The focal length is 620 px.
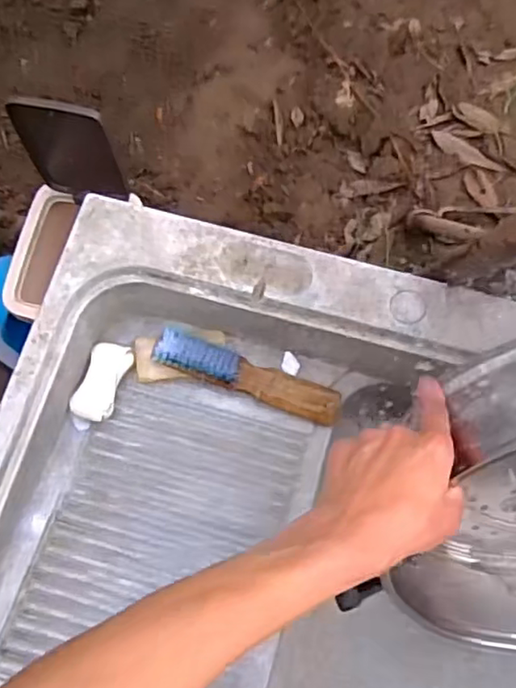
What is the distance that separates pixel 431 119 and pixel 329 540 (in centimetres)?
173.5

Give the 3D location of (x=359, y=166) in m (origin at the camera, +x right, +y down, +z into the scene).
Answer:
(0.284, -0.496, 1.782)

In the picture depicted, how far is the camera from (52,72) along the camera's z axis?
6.126ft

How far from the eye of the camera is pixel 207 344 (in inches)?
26.82

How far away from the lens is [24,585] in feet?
1.950

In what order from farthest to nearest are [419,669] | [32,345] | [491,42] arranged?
1. [491,42]
2. [419,669]
3. [32,345]

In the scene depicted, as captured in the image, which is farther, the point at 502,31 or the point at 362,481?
the point at 502,31

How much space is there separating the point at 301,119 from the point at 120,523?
1.465 meters

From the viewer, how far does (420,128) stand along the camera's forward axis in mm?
1822

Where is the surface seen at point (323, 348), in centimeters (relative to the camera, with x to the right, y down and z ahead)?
(7.1, 0.6, 68.4)

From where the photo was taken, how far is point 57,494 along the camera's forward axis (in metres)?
0.641

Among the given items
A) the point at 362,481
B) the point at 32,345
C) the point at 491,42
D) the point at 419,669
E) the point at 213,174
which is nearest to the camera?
the point at 362,481

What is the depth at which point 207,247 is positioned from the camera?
25.93 inches

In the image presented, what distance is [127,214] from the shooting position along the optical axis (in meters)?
0.671

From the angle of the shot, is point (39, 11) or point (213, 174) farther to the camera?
point (39, 11)

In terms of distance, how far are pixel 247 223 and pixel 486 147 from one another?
713 mm

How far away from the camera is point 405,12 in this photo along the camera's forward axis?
1994 millimetres

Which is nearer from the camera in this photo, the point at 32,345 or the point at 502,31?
the point at 32,345

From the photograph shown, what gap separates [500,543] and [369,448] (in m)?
0.337

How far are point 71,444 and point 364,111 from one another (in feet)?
4.942

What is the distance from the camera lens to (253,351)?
0.719 m

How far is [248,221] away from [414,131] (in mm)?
568

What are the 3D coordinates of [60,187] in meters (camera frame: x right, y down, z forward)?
(-0.380, -0.300, 1.208)
